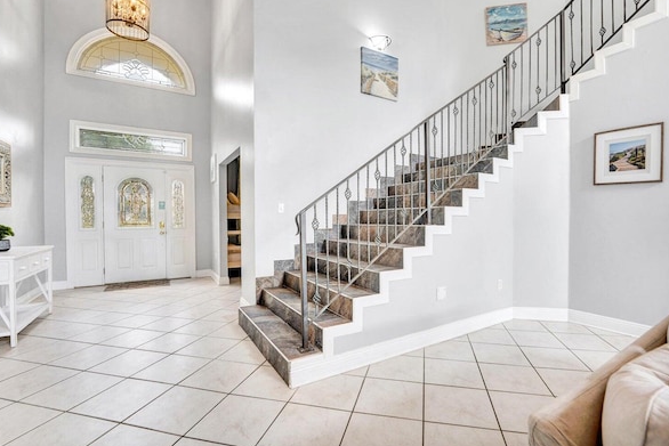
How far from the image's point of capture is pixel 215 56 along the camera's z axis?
579cm

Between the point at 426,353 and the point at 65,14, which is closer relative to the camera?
the point at 426,353

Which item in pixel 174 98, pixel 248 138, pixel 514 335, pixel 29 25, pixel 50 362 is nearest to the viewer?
pixel 50 362

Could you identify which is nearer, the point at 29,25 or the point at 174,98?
the point at 29,25

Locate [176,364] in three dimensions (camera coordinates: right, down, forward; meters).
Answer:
(-1.29, 1.16, 2.60)

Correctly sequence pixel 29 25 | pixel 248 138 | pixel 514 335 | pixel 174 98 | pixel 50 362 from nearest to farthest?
1. pixel 50 362
2. pixel 514 335
3. pixel 248 138
4. pixel 29 25
5. pixel 174 98

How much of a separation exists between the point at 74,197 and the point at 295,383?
5378mm

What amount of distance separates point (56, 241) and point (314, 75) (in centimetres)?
502

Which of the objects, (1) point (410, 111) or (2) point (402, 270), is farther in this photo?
(1) point (410, 111)

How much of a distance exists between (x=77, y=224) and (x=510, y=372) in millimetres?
6517

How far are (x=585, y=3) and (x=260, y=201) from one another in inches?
201

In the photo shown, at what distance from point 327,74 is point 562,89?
270cm

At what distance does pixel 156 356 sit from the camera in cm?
275

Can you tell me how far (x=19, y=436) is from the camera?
5.69 feet

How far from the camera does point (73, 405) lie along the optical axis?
202 cm

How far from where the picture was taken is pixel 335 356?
95.7 inches

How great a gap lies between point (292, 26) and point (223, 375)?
371 cm

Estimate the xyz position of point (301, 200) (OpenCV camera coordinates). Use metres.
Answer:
(-0.39, -0.27, 3.81)

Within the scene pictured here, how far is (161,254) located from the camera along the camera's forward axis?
6011 mm

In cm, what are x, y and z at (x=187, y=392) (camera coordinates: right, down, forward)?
(-101, 117, 219)

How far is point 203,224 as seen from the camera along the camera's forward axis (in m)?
6.41

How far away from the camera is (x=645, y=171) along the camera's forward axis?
9.90ft

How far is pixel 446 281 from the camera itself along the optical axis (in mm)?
3064
